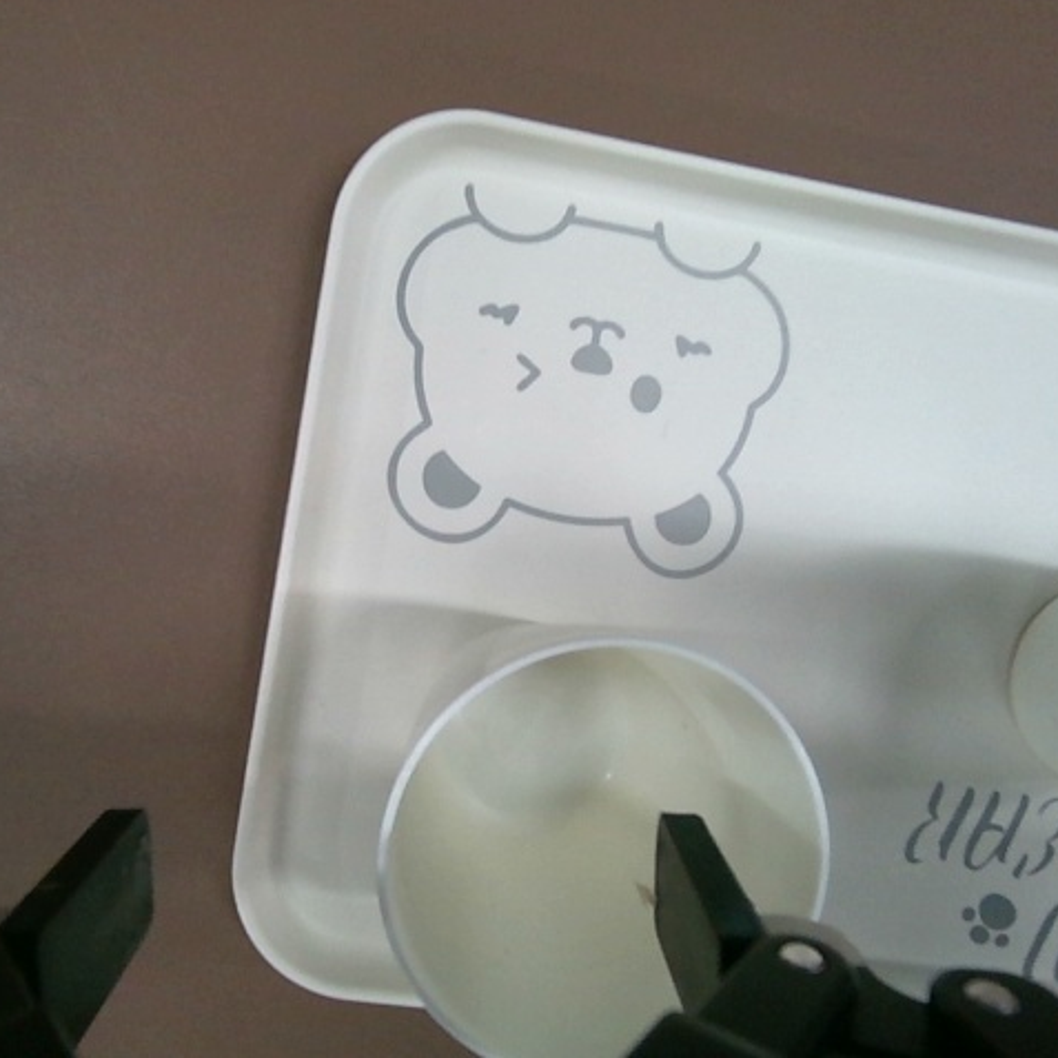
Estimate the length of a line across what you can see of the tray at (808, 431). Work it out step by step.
Physical size ≈ 20.9 cm
Opposite edges: (283, 547), (1049, 598)
Size in pixels = √((1049 - 283)² + (598 - 547)²) = 768 px
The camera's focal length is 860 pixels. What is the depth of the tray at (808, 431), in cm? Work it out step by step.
Distance = focal length · physical size / size in pixels = 860 · 20.9 / 768 = 23.4 cm
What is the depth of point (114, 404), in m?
0.22
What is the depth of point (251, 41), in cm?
21.5
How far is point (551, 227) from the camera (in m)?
0.22
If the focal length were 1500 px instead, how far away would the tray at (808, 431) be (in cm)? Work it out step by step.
Distance = focal length · physical size / size in pixels = 1500 · 20.9 / 768 = 40.8 cm
